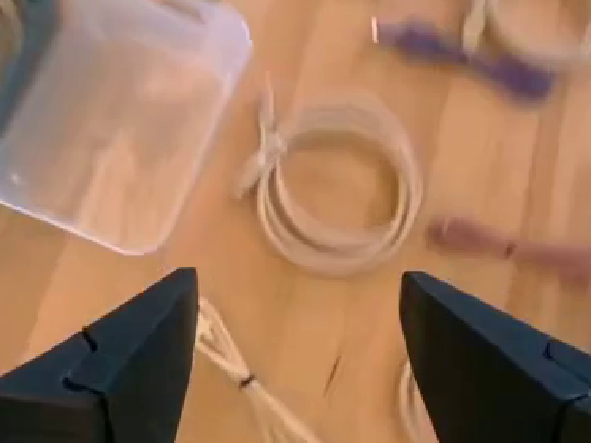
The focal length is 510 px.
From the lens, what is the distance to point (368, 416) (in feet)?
1.402

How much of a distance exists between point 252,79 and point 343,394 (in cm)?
27.9

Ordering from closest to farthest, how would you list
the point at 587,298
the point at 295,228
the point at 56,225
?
the point at 56,225, the point at 295,228, the point at 587,298

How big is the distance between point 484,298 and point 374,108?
19.4 cm

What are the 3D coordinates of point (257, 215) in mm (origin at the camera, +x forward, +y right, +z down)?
(434, -33, -5)

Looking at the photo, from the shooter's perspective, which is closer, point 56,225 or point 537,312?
point 56,225

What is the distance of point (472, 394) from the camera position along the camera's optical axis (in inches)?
3.19

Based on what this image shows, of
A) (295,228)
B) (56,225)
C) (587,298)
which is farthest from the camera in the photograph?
(587,298)

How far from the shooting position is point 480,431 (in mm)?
79

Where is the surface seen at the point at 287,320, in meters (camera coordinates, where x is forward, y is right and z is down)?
(0.425, -0.008, 0.081)

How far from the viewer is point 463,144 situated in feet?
1.600

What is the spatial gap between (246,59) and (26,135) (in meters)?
0.198

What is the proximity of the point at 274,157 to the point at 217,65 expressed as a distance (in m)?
0.097

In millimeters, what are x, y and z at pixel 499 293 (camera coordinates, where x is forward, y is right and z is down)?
(471, 179, 63)

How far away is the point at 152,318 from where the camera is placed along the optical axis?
7.9 centimetres

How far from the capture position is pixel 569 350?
0.245 ft

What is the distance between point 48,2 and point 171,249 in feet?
0.720

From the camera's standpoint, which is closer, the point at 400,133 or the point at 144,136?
the point at 144,136

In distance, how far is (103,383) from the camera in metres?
0.060

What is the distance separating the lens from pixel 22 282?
1.256ft

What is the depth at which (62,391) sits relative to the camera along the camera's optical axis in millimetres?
57

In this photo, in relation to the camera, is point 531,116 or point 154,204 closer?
point 154,204

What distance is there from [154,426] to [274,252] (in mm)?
356
